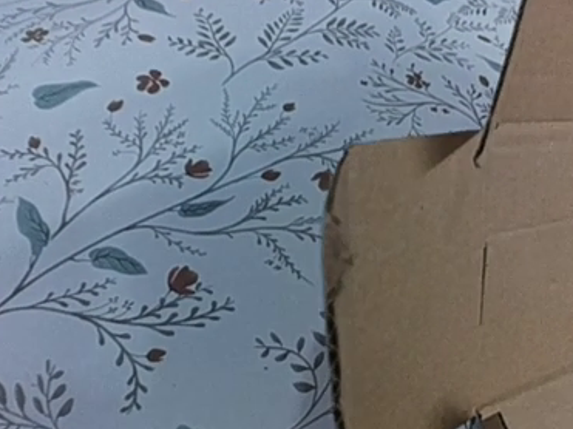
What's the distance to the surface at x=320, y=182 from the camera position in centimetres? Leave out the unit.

22.8

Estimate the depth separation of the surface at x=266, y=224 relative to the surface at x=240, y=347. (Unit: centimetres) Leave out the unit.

3.1

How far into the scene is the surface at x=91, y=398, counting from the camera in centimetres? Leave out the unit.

16.1

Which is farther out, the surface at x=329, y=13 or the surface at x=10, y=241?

surface at x=329, y=13

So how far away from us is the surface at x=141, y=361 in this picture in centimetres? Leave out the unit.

17.1

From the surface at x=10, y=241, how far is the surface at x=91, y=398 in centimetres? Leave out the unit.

7.2

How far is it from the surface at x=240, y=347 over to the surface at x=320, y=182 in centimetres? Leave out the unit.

8.3

